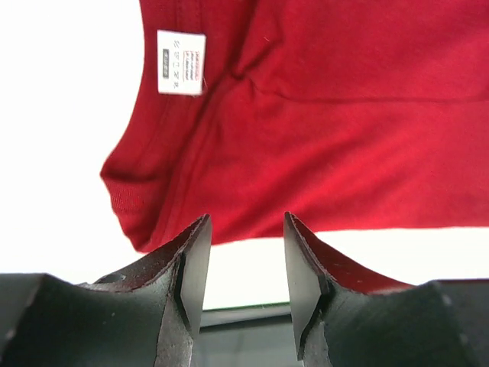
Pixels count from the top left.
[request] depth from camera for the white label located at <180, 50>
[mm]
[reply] 140 millimetres
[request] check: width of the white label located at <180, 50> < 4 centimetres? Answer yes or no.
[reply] yes
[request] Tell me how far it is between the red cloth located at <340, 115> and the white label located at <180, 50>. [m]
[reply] 0.093 metres
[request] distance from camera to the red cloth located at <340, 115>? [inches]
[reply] 6.7 inches
